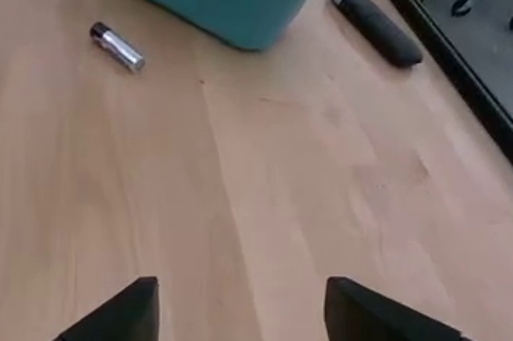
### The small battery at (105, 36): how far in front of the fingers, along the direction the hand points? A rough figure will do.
11 in

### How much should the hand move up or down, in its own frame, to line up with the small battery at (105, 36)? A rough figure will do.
up by 2 in

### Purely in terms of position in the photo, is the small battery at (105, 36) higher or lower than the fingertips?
higher

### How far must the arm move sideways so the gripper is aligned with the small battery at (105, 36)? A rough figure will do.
left by 3 in

